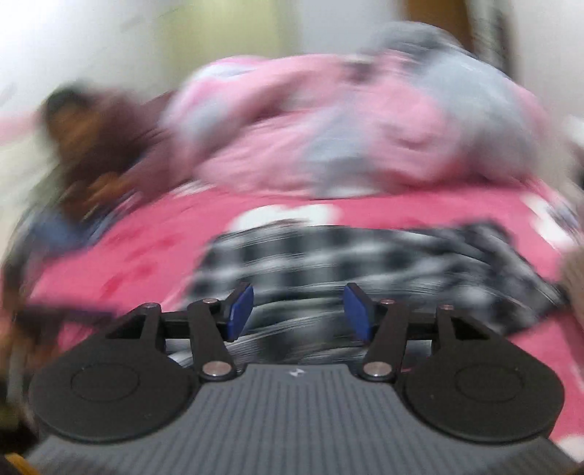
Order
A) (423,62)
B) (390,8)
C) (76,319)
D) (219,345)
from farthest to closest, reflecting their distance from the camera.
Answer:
1. (390,8)
2. (423,62)
3. (76,319)
4. (219,345)

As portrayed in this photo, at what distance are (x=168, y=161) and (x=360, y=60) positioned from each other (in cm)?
64.7

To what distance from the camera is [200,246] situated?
0.48 meters

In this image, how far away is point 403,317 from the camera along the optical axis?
8.8cm

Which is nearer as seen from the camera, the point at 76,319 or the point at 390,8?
the point at 76,319

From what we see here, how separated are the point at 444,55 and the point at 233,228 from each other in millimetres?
684

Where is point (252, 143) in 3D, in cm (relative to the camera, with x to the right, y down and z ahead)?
(-11.6, -22.0, 67.3)

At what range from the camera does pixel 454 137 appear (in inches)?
17.58

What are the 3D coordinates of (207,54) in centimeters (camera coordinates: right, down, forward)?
(-74.8, -145.4, 184.5)

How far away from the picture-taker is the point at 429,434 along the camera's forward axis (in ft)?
0.11

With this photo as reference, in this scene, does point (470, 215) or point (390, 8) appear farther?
point (390, 8)

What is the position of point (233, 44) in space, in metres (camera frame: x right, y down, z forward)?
(-0.518, -1.488, 1.798)

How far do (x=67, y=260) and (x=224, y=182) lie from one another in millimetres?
471

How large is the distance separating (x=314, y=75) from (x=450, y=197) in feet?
1.80

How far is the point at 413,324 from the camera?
3.44 inches

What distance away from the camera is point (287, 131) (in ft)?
2.13

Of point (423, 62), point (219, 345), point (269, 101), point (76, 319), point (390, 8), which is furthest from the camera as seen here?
point (390, 8)

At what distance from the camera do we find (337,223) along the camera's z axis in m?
0.47

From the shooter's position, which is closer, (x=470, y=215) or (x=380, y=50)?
(x=470, y=215)

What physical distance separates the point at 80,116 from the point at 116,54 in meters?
1.38

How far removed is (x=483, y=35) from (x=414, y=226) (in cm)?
232.4

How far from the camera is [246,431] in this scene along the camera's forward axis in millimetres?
37

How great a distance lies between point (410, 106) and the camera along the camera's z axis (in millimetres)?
492
